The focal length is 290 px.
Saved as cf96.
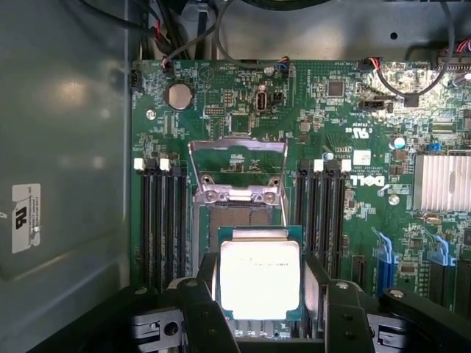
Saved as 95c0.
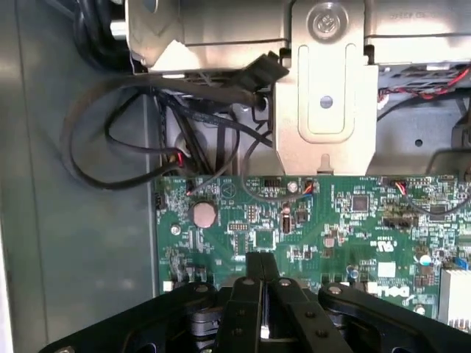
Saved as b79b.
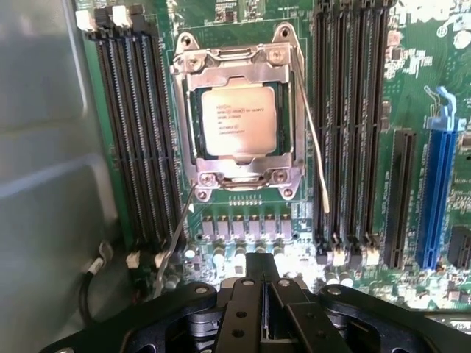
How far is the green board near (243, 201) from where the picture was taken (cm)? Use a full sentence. The distance from the camera to the green board near (243, 201) comes out to 19.1 centimetres.
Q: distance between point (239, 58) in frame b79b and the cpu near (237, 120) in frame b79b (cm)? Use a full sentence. distance from point (239, 58) in frame b79b to the cpu near (237, 120) in frame b79b is roughly 3.4 centimetres
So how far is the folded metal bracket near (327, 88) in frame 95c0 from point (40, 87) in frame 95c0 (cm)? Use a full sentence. The 3D distance between the folded metal bracket near (327, 88) in frame 95c0 and point (40, 87) in frame 95c0 comes to 12.5 centimetres.
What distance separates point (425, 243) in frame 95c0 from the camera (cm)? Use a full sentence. The camera sees point (425, 243) in frame 95c0 at a depth of 22.1 centimetres.
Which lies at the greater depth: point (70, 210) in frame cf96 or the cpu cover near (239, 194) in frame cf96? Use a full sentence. Of the two, point (70, 210) in frame cf96 and the cpu cover near (239, 194) in frame cf96, the farther is the cpu cover near (239, 194) in frame cf96.
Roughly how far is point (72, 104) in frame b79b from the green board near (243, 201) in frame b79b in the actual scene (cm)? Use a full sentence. The distance of point (72, 104) in frame b79b from the green board near (243, 201) in frame b79b is about 11.7 centimetres.
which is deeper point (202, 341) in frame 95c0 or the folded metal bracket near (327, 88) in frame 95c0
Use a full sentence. Measured from the camera, the farther of point (202, 341) in frame 95c0 and the folded metal bracket near (327, 88) in frame 95c0 is the folded metal bracket near (327, 88) in frame 95c0.
